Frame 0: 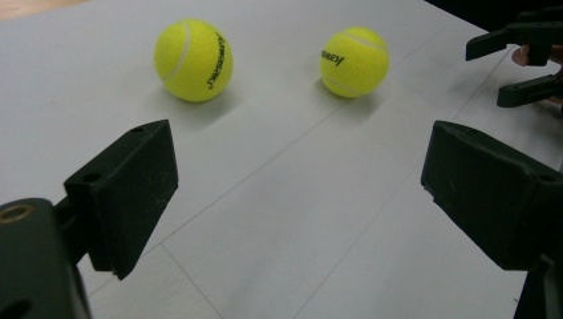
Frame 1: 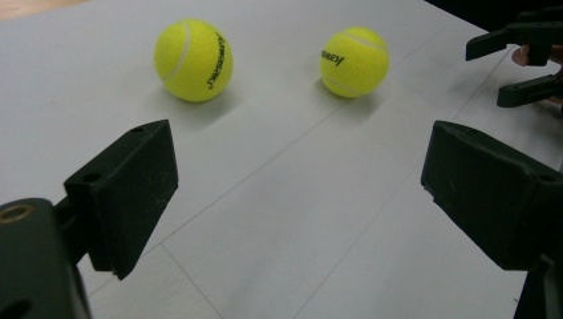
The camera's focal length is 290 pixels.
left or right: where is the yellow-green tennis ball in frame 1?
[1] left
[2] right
1
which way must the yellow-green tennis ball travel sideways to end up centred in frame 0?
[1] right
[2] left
1
